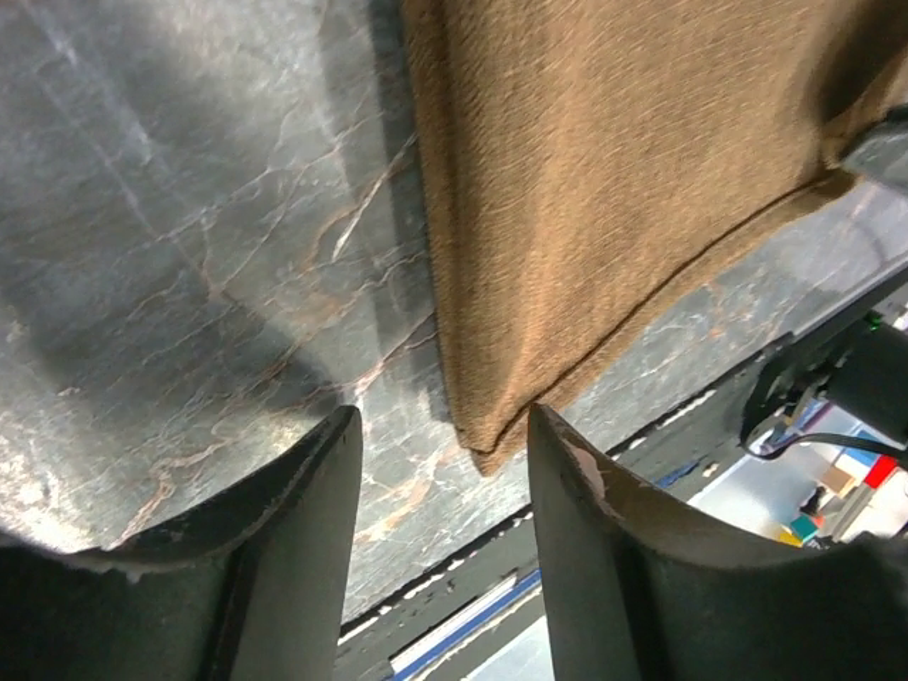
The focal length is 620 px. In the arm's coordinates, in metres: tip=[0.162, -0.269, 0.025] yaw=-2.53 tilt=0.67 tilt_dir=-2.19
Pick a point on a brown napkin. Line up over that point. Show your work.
Brown napkin: pixel (637, 124)
Spot straight below the gripper: (401, 381)
Offset right in the picture ≈ 0.070 m
Offset up in the picture ≈ 0.054 m
Picture right, in the arm's axes = (cos(yaw), sin(yaw)) = (cos(-2.53), sin(-2.53)) = (-0.819, -0.574)
Picture up, in the arm's axes = (-sin(yaw), cos(yaw)) = (0.574, -0.819)
Move = offset right × picture right + offset up × picture up = 0.070 × (-0.819, -0.574) + 0.054 × (0.574, -0.819) = (-0.026, -0.084) m
Goal = tip + move = (0.162, -0.269) + (-0.026, -0.084) = (0.136, -0.353) m
Length of the move = √((-0.026)² + (-0.084)²) = 0.088 m
Lined up to begin with (within 0.02 m)? 0.088 ≥ 0.02, so no
